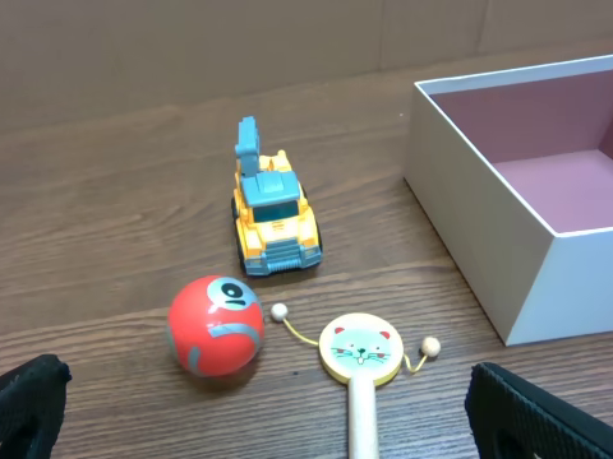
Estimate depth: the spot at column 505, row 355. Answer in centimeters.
Roughly 26.2cm from the viewpoint.
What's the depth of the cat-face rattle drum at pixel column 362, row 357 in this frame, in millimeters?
Roughly 251mm.
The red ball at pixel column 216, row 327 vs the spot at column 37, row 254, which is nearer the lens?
The red ball at pixel column 216, row 327 is nearer the lens.
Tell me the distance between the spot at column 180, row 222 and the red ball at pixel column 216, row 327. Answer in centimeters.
Straight line: 17.6cm.
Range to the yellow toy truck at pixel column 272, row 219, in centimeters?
Maybe 29.3cm.
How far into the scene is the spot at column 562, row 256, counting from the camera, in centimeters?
It's 21.4cm away.
